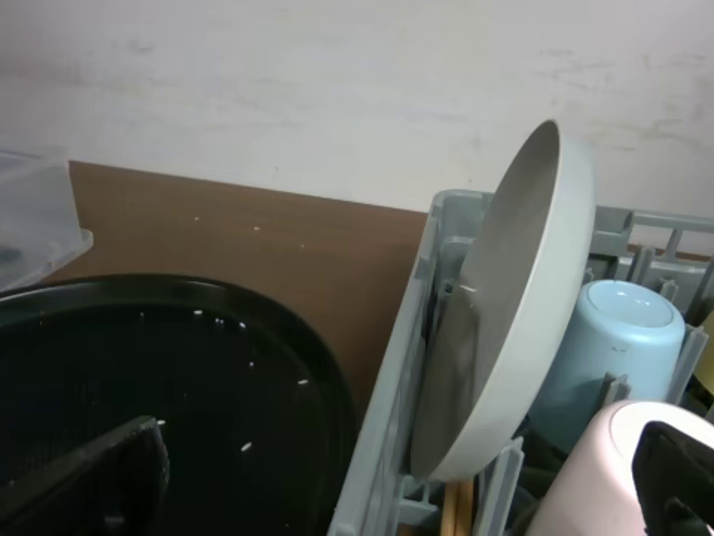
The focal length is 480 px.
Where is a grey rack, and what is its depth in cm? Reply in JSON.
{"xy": [656, 268], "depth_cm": 41.4}
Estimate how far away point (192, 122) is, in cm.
66.8
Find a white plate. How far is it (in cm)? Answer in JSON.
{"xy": [507, 372], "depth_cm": 16.4}
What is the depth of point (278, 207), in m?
0.63
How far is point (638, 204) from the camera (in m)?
0.57
